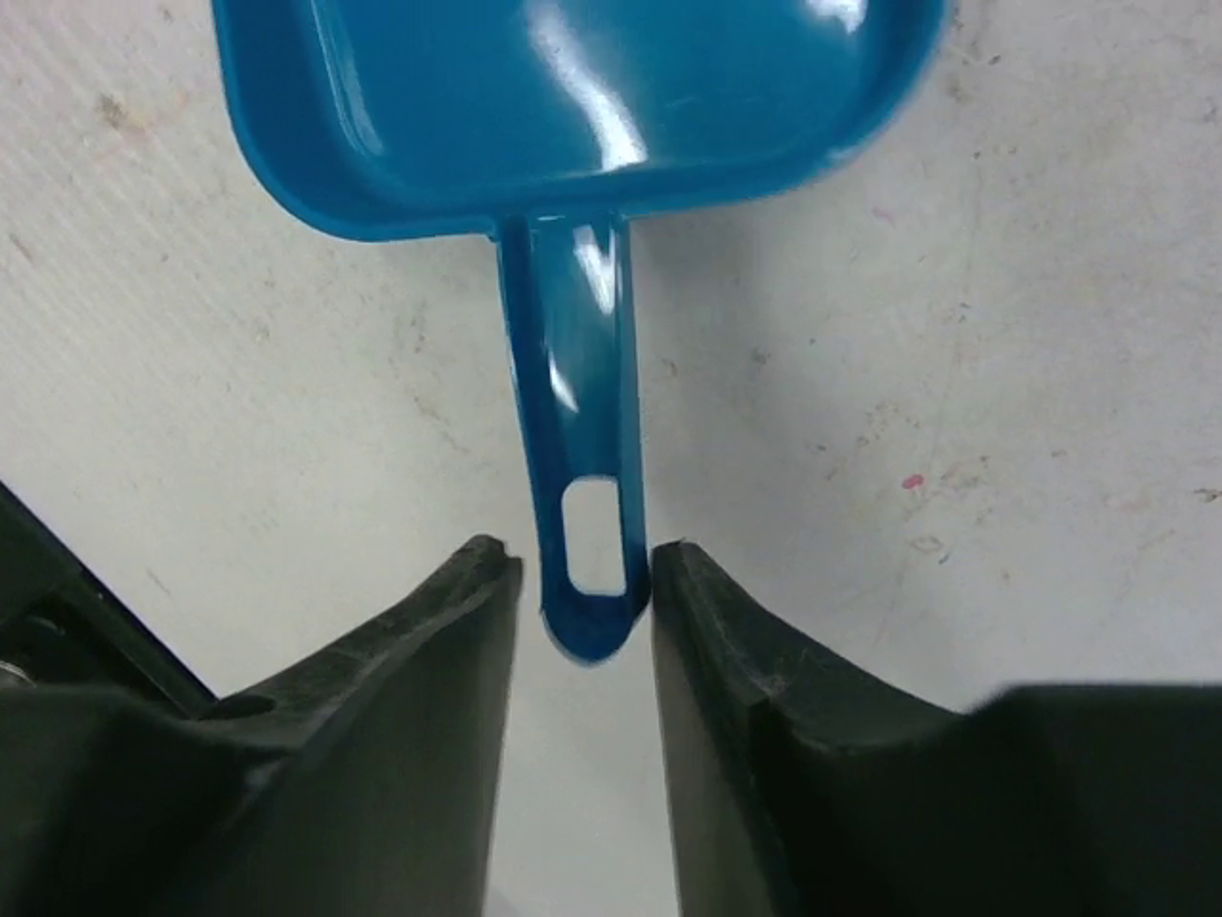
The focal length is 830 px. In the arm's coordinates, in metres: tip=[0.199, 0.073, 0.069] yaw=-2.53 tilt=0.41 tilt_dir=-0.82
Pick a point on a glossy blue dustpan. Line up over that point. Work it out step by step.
Glossy blue dustpan: pixel (527, 123)
Going straight down, the gripper lands at: (580, 558)
Error right in the picture ≈ -0.012 m
Error up in the picture ≈ 0.070 m
Picture right, in the arm's axes = (cos(yaw), sin(yaw)) = (cos(-2.53), sin(-2.53)) = (-0.819, -0.574)
Picture up, in the arm's axes = (-sin(yaw), cos(yaw)) = (0.574, -0.819)
Move = error right · picture right + error up · picture up = -0.012 · (-0.819, -0.574) + 0.070 · (0.574, -0.819) = (0.050, -0.050) m
Goal = tip + move = (0.199, 0.073) + (0.050, -0.050) = (0.249, 0.023) m
Length of the move = √(0.050² + (-0.050)²) = 0.071 m
Lined up already (within 0.02 m)? 0.071 ≥ 0.02, so no
